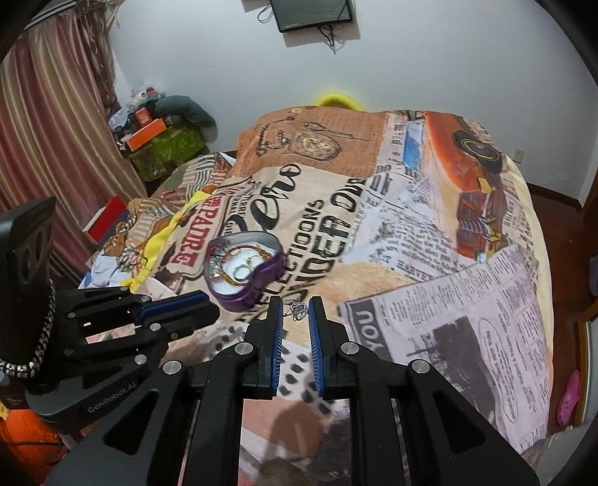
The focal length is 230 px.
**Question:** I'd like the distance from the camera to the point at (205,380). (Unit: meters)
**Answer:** 0.063m

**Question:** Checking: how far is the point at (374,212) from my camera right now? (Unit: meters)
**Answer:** 0.329m

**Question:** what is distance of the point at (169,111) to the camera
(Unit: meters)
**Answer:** 1.194m

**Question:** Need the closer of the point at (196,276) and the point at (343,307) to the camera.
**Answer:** The point at (343,307)

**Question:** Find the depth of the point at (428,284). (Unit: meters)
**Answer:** 0.221m

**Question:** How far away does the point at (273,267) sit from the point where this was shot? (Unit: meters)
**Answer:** 0.267m

